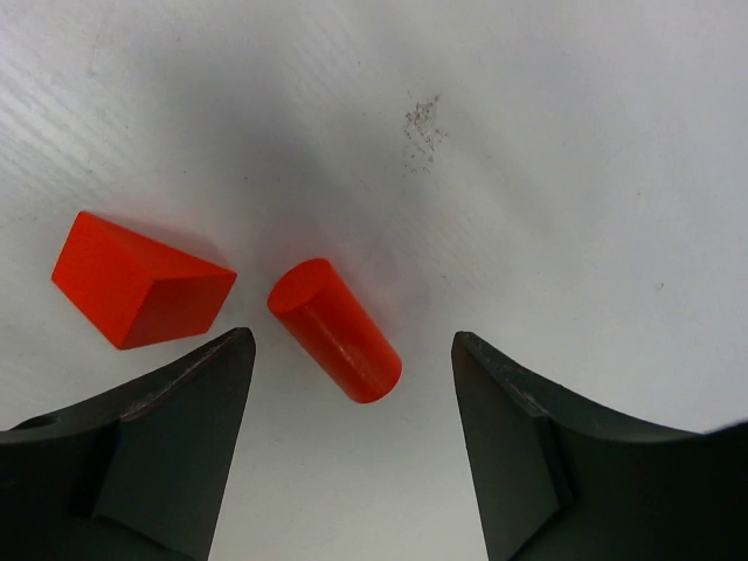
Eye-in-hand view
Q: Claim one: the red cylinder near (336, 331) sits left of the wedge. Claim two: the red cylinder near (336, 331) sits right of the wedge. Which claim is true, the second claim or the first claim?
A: the second claim
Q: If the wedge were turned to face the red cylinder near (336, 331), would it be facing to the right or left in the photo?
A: right
